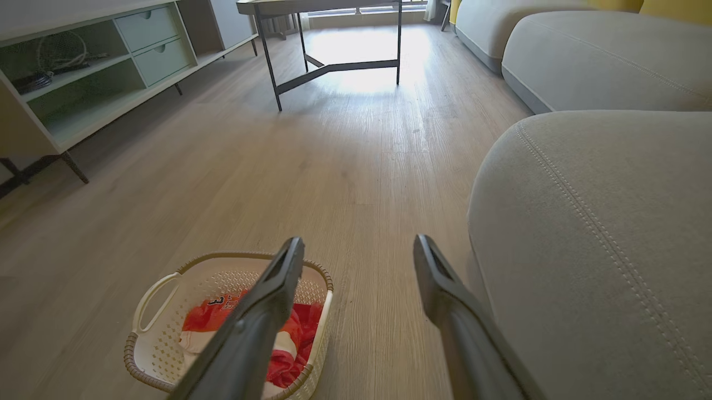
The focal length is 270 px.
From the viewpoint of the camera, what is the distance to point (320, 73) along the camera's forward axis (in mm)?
1578

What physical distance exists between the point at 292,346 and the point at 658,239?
19.04 inches

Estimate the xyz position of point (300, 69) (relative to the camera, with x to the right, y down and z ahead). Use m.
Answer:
(-0.397, -0.936, 1.984)

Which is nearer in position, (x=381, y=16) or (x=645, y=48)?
(x=645, y=48)

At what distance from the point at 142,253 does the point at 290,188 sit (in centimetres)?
45.2

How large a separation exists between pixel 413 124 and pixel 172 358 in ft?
3.652

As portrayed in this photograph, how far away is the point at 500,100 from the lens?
1.329 meters

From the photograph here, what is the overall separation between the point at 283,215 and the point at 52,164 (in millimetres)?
1270

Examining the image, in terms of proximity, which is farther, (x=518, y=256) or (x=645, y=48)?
(x=645, y=48)

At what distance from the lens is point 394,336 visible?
533 mm

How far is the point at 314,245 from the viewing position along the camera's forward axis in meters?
0.727

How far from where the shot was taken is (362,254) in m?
0.693

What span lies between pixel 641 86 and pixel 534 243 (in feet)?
2.047

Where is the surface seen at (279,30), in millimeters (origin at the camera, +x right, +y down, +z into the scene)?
(-857, -1914, 3103)

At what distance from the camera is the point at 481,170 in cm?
51.5

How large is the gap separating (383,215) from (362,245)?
0.122 meters

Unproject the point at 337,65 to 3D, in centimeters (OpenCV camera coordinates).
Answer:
(-10.2, -76.7, 157.9)

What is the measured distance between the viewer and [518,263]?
1.186 ft

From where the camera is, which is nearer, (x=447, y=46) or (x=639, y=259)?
(x=639, y=259)

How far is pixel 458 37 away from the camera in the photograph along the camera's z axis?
2.328 meters

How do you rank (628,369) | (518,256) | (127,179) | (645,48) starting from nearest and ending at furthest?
(628,369) < (518,256) < (645,48) < (127,179)

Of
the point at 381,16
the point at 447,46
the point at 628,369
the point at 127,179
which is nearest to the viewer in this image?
the point at 628,369

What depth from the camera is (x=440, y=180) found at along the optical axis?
2.937ft
